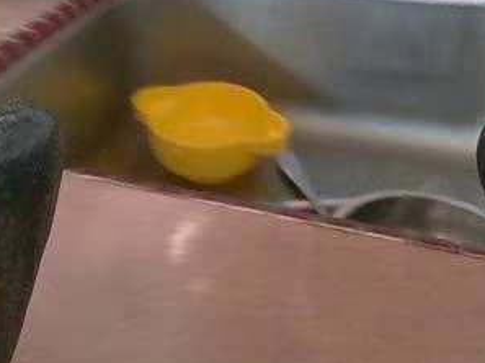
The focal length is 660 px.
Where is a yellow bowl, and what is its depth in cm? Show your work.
Position in the image: (209, 129)
Endpoints: (149, 139), (287, 124)
Size in the image = √((287 - 149)² + (139 - 124)²) = 139 px
Physical size ≈ 11.7 cm
Depth = focal length × physical size / size in the image = 660 × 11.7 / 139 = 55.6 cm
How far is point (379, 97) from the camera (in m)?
0.59
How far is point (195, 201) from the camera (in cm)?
28.8
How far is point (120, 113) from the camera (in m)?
0.59
